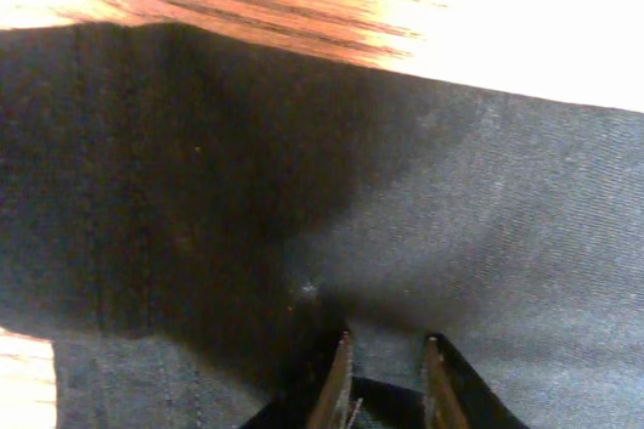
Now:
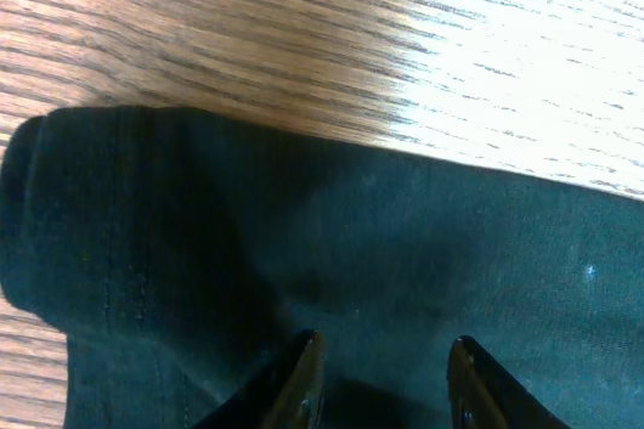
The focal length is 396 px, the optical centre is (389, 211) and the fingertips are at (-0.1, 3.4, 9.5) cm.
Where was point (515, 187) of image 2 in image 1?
[618, 126]
